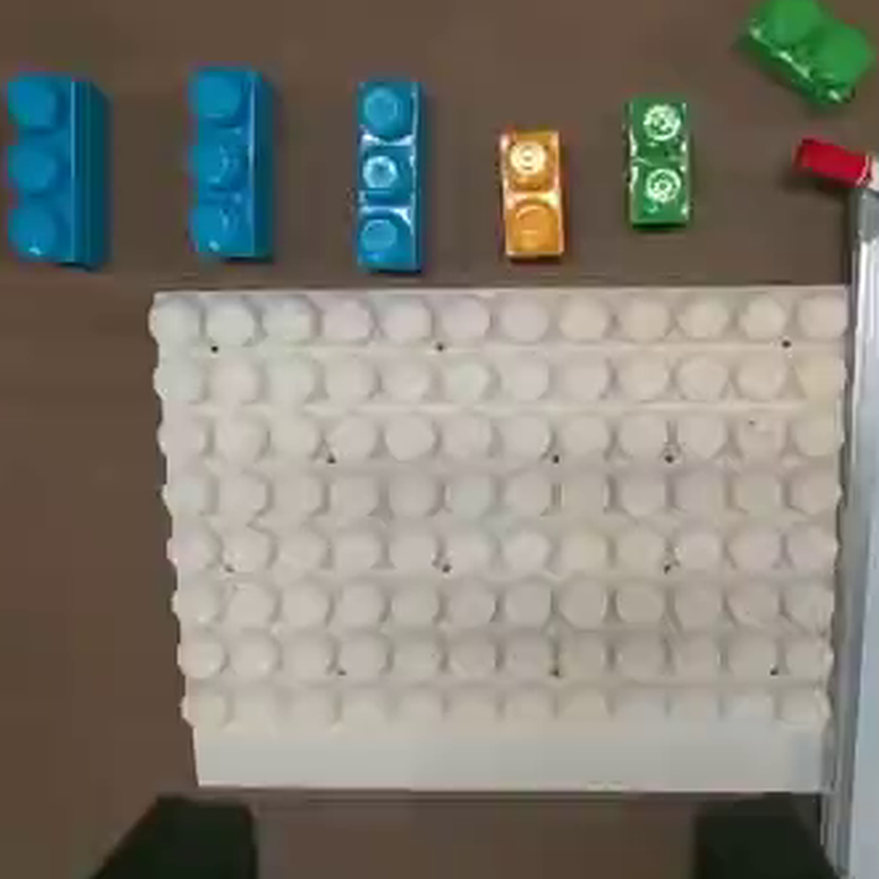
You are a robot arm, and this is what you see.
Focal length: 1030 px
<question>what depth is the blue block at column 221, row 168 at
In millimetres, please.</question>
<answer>Close to 516 mm.</answer>
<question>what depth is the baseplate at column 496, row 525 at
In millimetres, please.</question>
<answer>Close to 569 mm.</answer>
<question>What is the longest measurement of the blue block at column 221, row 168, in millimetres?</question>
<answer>92 mm end to end.</answer>
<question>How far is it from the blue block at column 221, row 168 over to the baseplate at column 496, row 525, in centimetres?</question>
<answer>Roughly 23.4 cm in a straight line.</answer>
